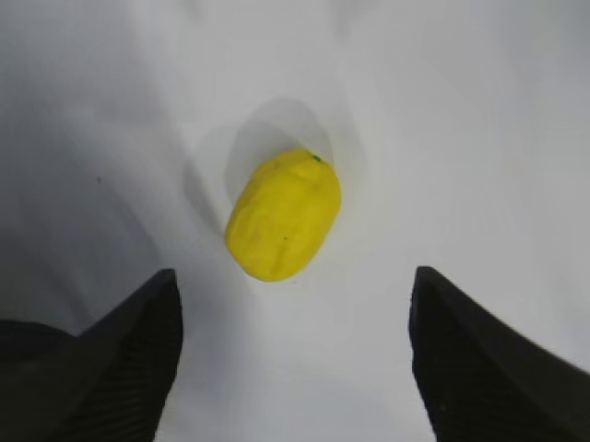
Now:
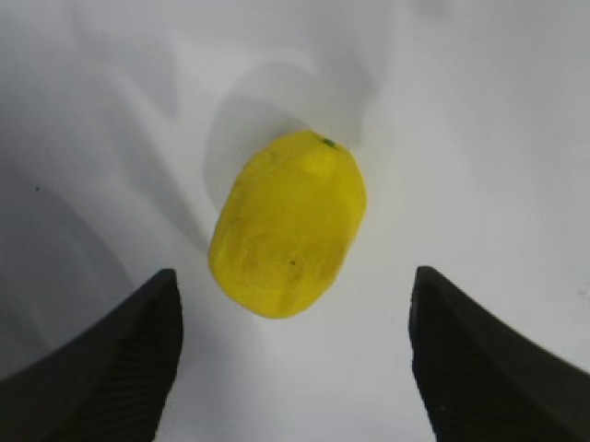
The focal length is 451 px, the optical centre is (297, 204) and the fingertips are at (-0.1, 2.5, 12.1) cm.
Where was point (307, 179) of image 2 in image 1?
[299, 181]
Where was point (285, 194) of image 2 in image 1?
[283, 190]
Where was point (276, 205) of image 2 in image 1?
[276, 196]
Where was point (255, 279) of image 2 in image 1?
[257, 248]
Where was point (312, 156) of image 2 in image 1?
[304, 166]
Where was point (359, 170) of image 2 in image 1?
[337, 178]
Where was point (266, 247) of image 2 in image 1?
[267, 226]
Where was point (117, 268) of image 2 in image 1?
[151, 246]
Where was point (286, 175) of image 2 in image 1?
[284, 177]
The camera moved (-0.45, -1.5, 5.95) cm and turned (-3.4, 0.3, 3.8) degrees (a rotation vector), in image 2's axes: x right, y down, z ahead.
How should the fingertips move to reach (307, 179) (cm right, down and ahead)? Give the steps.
In image 1: (299, 181)
Lens distortion: small
Corrected for the turn = (299, 181) rotated by (3.4, -0.3, -3.8) degrees = (294, 154)
Shift in y = 154 - 179 = -25 px
Pixels from centre = 154 - 204 = -50 px
Depth = (focal length * move down - pixels from centre * move ahead) / shift = (451 * (-1.5) - (-50) * 5.95) / (-25) = (-676.5 - (-297.5)) / (-25) = -379 / (-25) = 15.2 cm
Right of the camera = (x - centre x) * depth / focal length = (307 - 297) * 15.2 / 451 = 0.3 cm
Down from the camera = (y - centre y) * depth / focal length = (179 - 204) * 15.2 / 451 = -0.8 cm
From the fingertips = (right, down, depth) - fingertips = (0.3, -0.8, 15.2) - (-0.1, 2.5, 12.1) = (0.4, -3.3, 3.1) cm
Between the fingers? no
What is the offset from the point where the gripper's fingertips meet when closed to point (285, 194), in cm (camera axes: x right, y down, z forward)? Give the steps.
In image 1: (283, 190)
Lens distortion: small
Corrected for the turn = (283, 190) rotated by (3.4, -0.3, -3.8) degrees = (279, 164)
Shift in y = 164 - 194 = -30 px
Pixels from centre = 164 - 204 = -40 px
Depth = (focal length * move down - pixels from centre * move ahead) / shift = (451 * (-1.5) - (-40) * 5.95) / (-30) = (-676.5 - (-238)) / (-30) = -438.5 / (-30) = 14.6 cm
Right of the camera = (x - centre x) * depth / focal length = (285 - 297) * 14.6 / 451 = -0.4 cm
Down from the camera = (y - centre y) * depth / focal length = (194 - 204) * 14.6 / 451 = -0.3 cm
From the fingertips = (right, down, depth) - fingertips = (-0.4, -0.3, 14.6) - (-0.1, 2.5, 12.1) = (-0.3, -2.8, 2.5) cm
Between the fingers? no
